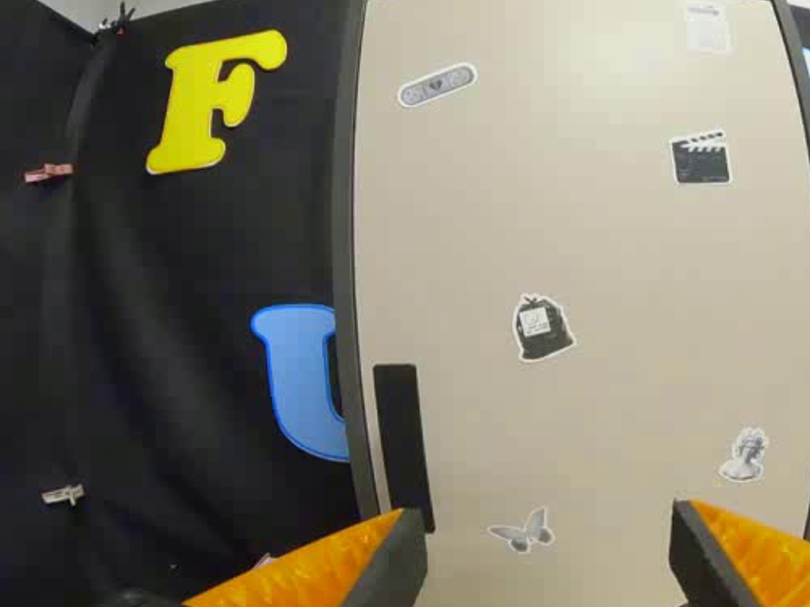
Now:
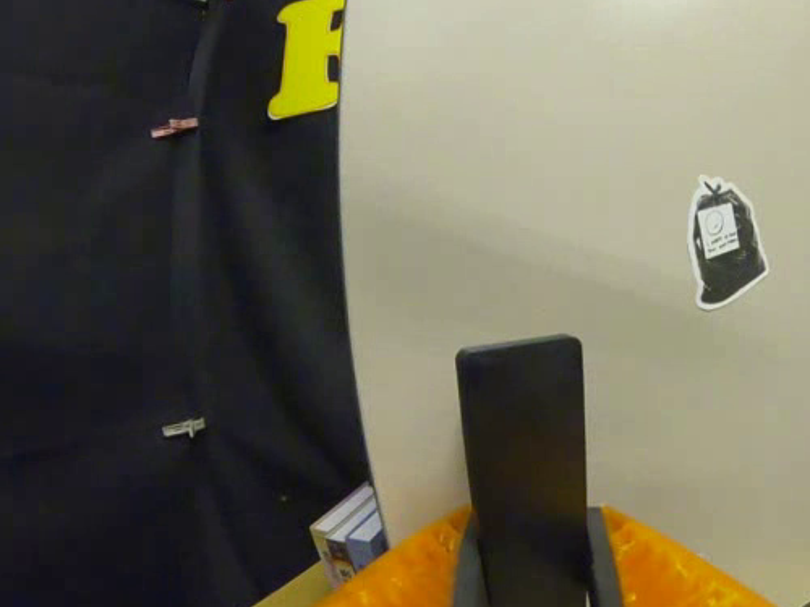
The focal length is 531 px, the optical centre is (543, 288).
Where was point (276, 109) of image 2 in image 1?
[154, 162]
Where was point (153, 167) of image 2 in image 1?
[27, 214]
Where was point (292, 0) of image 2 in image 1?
[183, 44]
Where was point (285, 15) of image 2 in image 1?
[174, 59]
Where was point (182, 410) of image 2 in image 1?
[60, 476]
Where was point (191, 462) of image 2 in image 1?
[77, 529]
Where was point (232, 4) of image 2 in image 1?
[121, 40]
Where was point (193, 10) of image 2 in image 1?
[81, 42]
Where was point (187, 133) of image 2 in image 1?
[60, 180]
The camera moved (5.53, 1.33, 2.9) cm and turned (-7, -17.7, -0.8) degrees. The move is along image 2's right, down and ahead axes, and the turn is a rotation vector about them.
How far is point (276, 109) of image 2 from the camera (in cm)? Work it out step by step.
In image 1: (154, 162)
Lens distortion: too large to triangulate
Estimated depth ≈ 86.2 cm
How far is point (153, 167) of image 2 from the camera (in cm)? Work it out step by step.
In image 1: (27, 214)
Lens distortion: too large to triangulate
Estimated depth ≈ 80.1 cm
